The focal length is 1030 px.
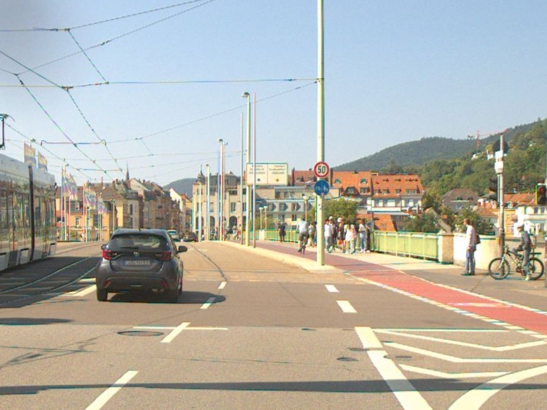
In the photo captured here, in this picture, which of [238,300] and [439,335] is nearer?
[439,335]

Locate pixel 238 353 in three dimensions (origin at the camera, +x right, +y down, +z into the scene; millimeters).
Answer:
(-444, 1798, 12982)

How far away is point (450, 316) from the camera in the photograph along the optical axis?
63.2 ft

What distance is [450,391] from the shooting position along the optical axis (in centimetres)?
1015

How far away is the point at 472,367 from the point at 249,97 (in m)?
64.4

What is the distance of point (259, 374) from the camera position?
11098 millimetres

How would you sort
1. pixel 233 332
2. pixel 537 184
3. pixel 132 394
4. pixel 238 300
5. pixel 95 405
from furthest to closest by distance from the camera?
pixel 537 184, pixel 238 300, pixel 233 332, pixel 132 394, pixel 95 405

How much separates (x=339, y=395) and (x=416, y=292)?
16.4m

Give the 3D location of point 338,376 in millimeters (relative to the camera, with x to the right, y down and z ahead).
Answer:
(701, 1772, 11163)

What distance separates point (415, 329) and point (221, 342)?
390 cm

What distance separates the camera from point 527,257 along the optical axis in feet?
107

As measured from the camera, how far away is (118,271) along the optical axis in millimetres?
20582

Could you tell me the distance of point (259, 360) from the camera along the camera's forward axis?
12476mm

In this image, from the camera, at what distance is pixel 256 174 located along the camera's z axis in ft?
246

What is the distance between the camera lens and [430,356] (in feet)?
42.7

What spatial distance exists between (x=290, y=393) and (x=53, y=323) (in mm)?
7293

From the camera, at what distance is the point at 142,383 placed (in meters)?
10.2

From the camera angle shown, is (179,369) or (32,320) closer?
(179,369)

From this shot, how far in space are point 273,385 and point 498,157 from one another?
80.3 feet

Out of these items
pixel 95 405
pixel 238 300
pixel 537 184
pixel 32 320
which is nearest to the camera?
pixel 95 405

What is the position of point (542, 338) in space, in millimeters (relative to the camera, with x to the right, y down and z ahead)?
(3958, 1888, 15487)

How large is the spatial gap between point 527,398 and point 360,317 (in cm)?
870

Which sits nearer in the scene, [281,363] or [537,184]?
[281,363]
